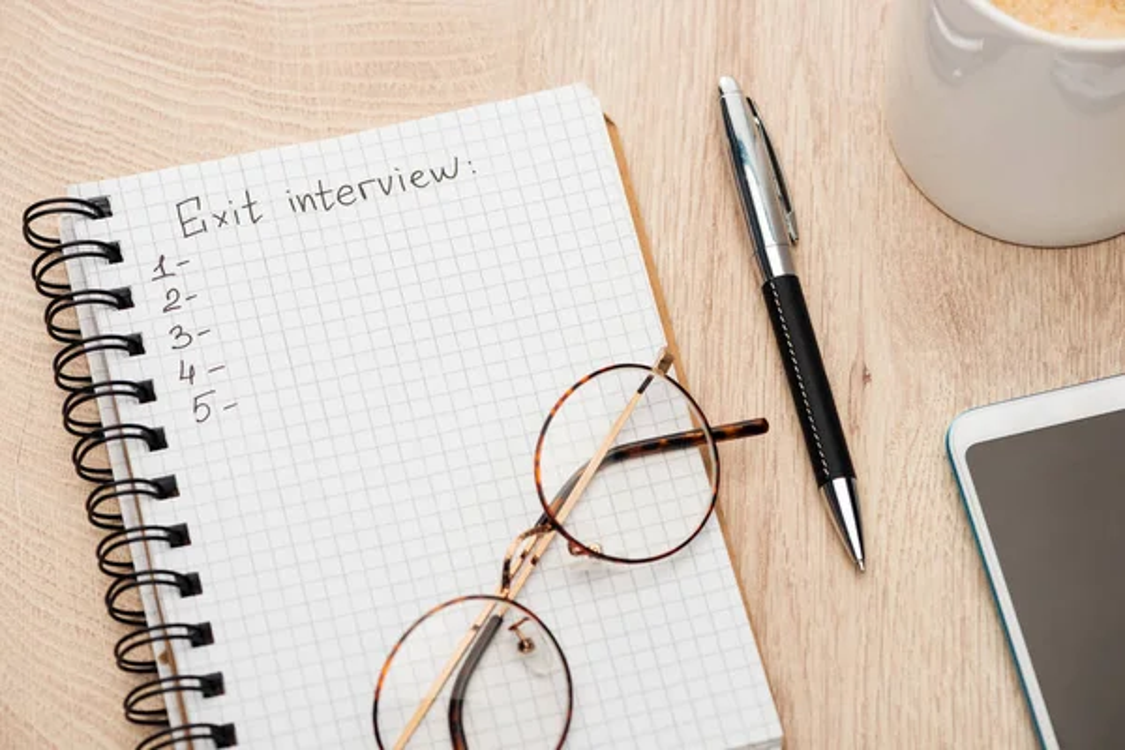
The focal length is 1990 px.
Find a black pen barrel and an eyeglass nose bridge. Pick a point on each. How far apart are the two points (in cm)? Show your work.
Black pen barrel: pixel (809, 379), depth ≈ 53.0 cm
Eyeglass nose bridge: pixel (520, 554), depth ≈ 51.6 cm
Gap in the image plane ≈ 8.9 cm
Depth gap = 53.0 - 51.6 = 1.4 cm
Total distance = √(gap in the image plane² + depth gap²) = √(8.9² + 1.4²) = 9.0 cm
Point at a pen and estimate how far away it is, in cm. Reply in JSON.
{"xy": [790, 308], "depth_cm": 53.5}
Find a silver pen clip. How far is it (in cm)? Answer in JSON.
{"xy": [777, 175], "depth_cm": 54.9}
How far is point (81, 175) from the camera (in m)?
0.551
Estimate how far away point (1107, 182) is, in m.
0.498
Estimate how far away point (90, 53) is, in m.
0.561
